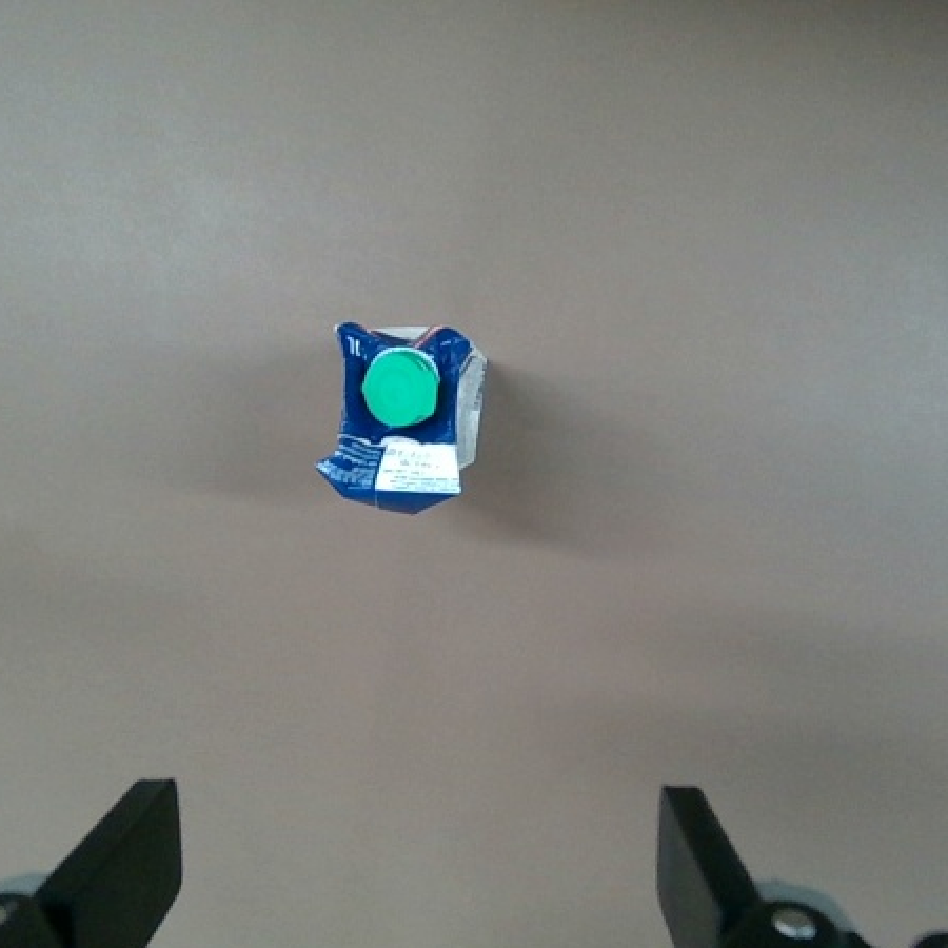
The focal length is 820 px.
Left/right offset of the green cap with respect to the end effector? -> left 0.02 m
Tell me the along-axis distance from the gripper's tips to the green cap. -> about 0.19 m
